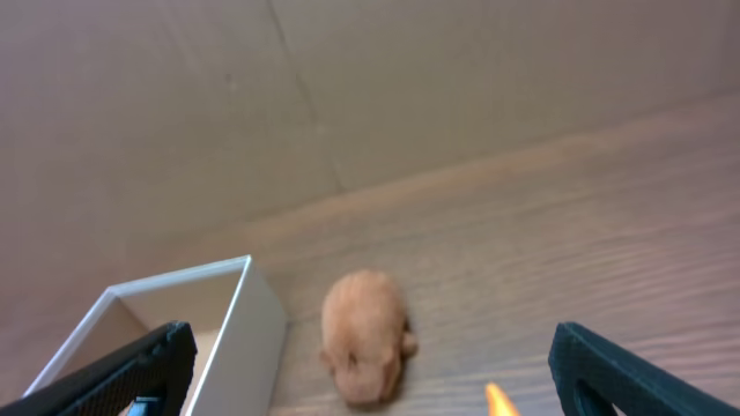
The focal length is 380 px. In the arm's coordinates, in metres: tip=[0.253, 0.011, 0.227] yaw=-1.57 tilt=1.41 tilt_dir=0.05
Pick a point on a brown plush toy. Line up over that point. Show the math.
Brown plush toy: at (364, 335)
Going straight down, the gripper lands: below the picture
Error right in the picture ≈ -0.054 m
Error up in the picture ≈ 0.137 m
Picture right, in the arm's axes = (cos(yaw), sin(yaw)) = (cos(-1.57), sin(-1.57)) = (0.001, -1.000)
Picture up, in the arm's axes = (-sin(yaw), cos(yaw)) = (1.000, 0.001)
Move = error right × picture right + error up × picture up = -0.054 × (0.001, -1.000) + 0.137 × (1.000, 0.001) = (0.137, 0.054) m
Goal = tip + move = (0.253, 0.011) + (0.137, 0.054) = (0.390, 0.065) m
Length of the move = √(0.137² + 0.054²) = 0.147 m
Lined up before the move (within 0.02 m)? 0.147 ≥ 0.02, so no
